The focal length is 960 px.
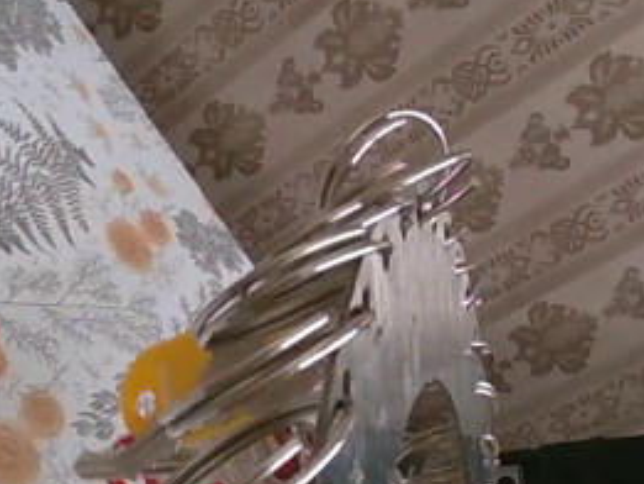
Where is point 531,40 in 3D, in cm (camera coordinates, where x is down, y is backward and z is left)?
(-14.3, -73.5, -15.1)

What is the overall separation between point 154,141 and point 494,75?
262 millimetres

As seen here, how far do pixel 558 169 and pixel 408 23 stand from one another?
0.158 metres

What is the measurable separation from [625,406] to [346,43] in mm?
370

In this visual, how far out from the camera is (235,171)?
82.5cm

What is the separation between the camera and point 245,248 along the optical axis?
843mm

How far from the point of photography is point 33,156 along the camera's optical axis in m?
0.619

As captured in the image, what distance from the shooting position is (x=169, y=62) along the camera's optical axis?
0.812 metres

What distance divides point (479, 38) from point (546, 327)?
0.767ft

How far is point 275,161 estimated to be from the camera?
0.812 metres

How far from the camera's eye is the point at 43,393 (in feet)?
1.669

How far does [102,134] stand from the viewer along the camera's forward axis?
700 mm

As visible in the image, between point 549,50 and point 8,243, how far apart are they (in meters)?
0.413

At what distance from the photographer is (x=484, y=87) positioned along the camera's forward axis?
0.752 meters

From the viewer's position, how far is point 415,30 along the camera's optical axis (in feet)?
2.470

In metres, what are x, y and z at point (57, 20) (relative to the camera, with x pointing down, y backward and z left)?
(-0.162, -0.732, 0.197)

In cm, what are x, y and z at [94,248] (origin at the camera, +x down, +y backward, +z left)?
(0.4, -61.9, 14.7)
